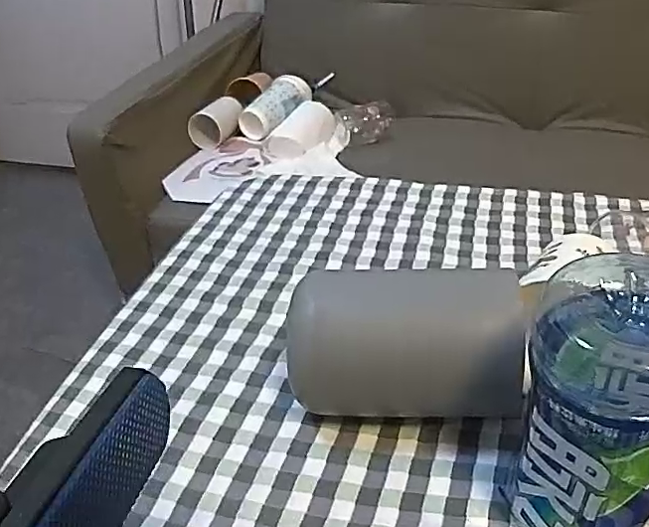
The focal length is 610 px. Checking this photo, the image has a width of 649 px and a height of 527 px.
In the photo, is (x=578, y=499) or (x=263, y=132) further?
(x=263, y=132)

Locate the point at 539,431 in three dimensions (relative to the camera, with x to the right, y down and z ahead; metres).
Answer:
(0.072, 0.059, 0.196)

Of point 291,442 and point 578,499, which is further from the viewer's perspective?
point 291,442

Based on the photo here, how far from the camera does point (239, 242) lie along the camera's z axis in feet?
1.443

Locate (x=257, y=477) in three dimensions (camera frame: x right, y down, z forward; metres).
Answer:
(-0.032, 0.098, 0.267)

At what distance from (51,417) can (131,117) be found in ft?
2.365

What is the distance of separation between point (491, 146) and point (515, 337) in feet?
2.815

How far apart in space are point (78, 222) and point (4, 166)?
62.1 cm

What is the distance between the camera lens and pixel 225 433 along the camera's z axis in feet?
0.955

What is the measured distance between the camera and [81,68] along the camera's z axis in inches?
62.70

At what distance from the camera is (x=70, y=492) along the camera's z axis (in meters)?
0.078

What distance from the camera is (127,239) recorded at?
973 mm

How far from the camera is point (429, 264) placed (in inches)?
15.74

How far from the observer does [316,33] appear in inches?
47.08

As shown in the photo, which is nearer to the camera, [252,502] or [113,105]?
[252,502]

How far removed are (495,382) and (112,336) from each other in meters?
0.225

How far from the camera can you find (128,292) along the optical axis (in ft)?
3.458

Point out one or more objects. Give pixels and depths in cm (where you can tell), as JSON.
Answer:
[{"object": "grey sofa", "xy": [540, 38], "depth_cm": 106.0}, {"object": "blue see-through cup", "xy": [599, 406]}, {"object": "grey cup", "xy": [405, 341], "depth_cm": 25.6}]
